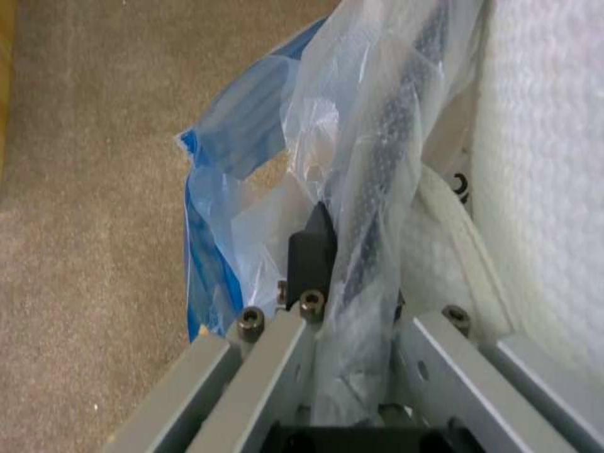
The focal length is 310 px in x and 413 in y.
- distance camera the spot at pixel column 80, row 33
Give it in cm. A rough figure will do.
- Depth: 55 centimeters.
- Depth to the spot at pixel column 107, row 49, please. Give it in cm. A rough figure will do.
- The spot at pixel column 107, row 49 sits about 55 centimeters away.
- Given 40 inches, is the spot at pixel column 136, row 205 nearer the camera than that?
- Yep.
